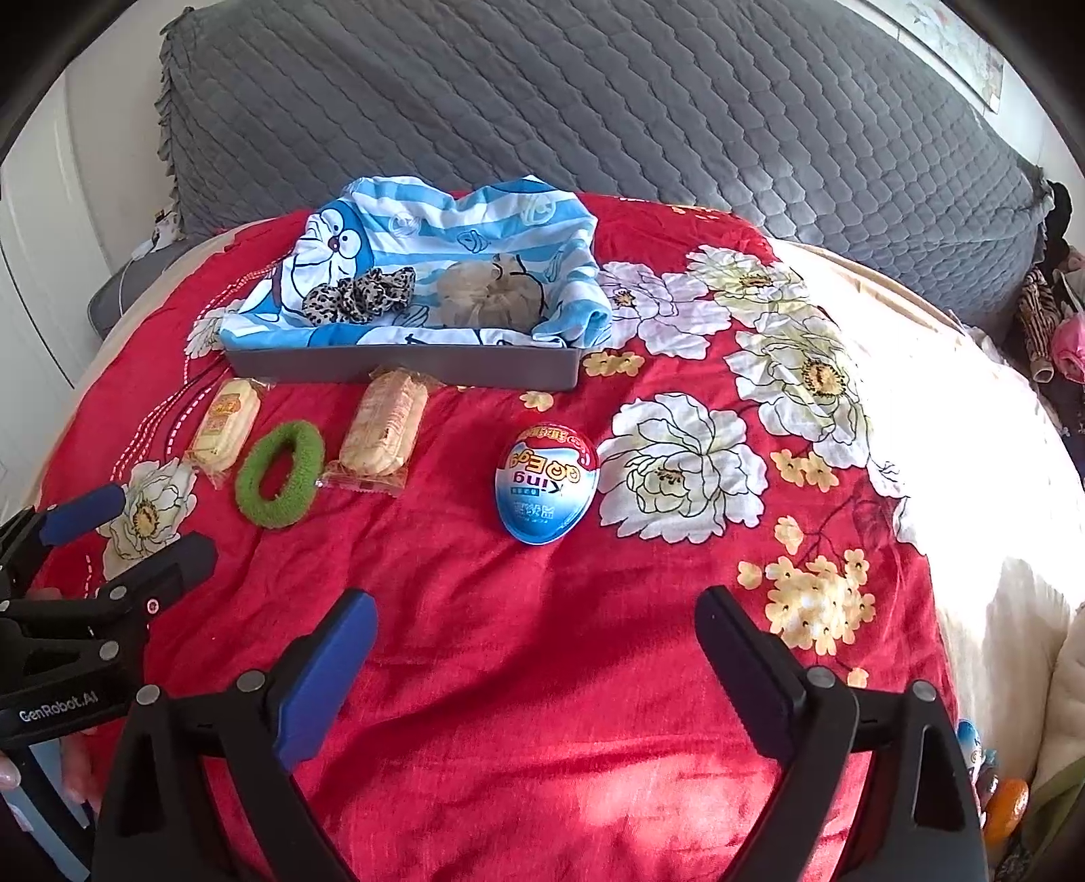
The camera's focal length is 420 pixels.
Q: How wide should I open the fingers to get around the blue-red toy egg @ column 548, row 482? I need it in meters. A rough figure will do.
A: 0.05 m
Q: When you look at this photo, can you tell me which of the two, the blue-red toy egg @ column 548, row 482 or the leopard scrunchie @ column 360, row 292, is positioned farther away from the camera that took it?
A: the leopard scrunchie
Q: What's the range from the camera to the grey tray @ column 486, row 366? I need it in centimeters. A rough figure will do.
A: 27 cm
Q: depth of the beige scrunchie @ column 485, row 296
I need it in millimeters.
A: 293 mm
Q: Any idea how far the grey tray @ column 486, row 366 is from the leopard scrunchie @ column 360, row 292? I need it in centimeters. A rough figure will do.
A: 15 cm
